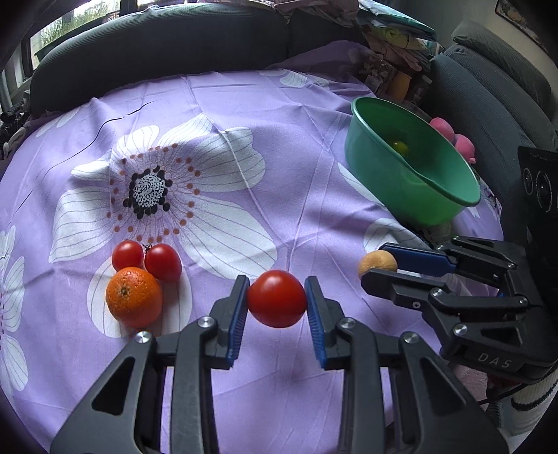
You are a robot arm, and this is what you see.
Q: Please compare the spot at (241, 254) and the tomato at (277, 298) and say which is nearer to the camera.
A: the tomato at (277, 298)
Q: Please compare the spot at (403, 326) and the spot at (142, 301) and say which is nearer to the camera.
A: the spot at (142, 301)
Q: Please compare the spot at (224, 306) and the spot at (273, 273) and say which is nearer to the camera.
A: the spot at (224, 306)
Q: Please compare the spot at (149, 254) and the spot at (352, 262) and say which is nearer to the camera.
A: the spot at (149, 254)
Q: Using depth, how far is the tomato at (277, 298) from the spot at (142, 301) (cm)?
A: ~8.6 centimeters
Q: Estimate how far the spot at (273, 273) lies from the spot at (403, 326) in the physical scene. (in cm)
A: ~11.8 centimeters
